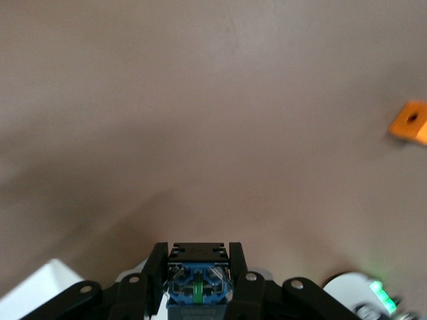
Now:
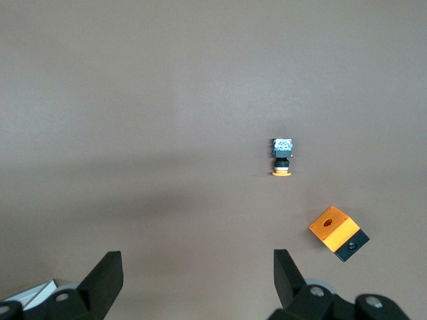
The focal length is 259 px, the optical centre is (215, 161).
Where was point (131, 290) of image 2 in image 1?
[234, 237]
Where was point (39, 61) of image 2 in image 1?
[75, 32]
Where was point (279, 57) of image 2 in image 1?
out of view
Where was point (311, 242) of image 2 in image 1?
[392, 143]
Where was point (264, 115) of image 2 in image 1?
[327, 24]
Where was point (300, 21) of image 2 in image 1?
out of view
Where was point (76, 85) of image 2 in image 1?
[124, 48]
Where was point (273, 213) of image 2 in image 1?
[352, 125]
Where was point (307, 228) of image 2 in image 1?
[387, 131]
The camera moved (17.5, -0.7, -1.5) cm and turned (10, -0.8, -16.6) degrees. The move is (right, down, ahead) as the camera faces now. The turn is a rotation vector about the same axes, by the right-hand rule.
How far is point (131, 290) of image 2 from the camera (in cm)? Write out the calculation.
In image 1: (234, 237)
Lens distortion: small
Corrected for the turn = (234, 237) rotated by (-10, 0.8, 16.6) degrees = (208, 292)
Parallax in x = 208 - 131 = 77 px
Pixels from centre = 208 - 215 = -7 px
Depth = (focal length * move right - pixels from centre * move ahead) / parallax = (259 * 17.5 - (-7) * (-1.5)) / 77 = (4532.5 - 10.5) / 77 = 4522 / 77 = 58.7 cm
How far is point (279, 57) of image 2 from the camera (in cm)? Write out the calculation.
In image 1: out of view, so can't triangulate
Estimated depth ≈ 52.0 cm
